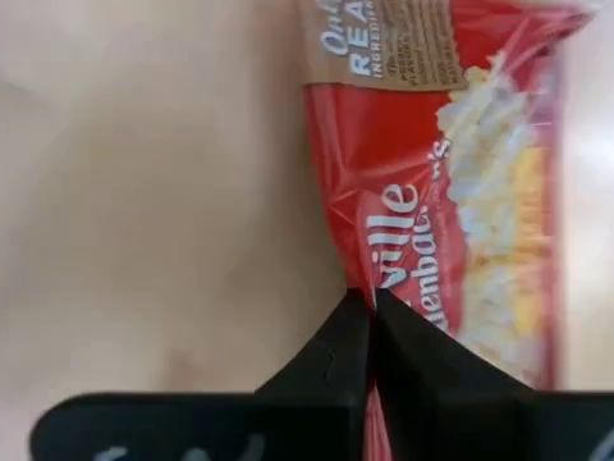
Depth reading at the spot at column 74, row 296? 4.0 in
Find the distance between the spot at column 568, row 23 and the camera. 5.2 in
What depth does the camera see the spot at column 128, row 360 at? 4.3 in
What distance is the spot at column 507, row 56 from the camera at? 4.8 in
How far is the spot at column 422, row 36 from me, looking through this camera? 4.4 in
